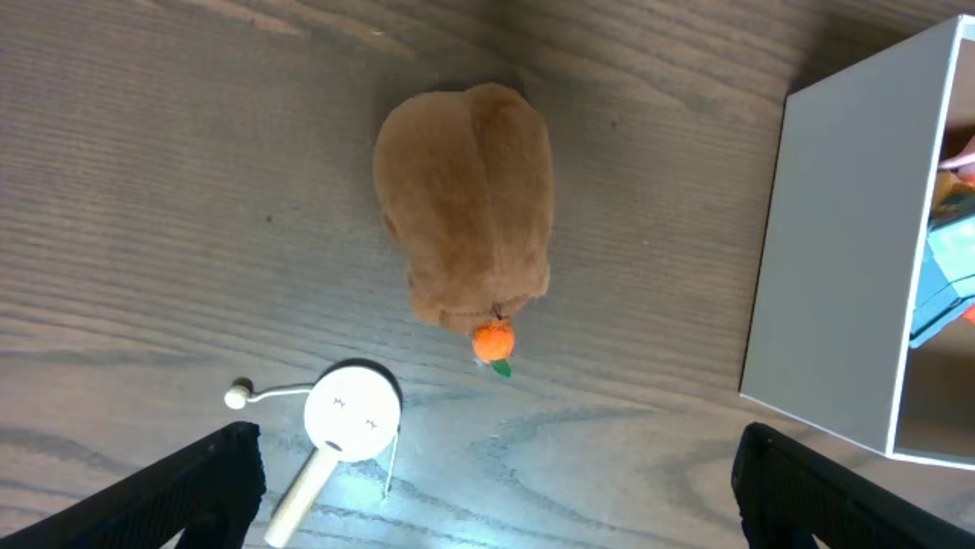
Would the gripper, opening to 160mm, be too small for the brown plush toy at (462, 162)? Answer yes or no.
no

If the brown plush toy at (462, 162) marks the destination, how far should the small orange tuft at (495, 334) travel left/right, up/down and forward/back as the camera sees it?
14mm left, 73mm up and 38mm back

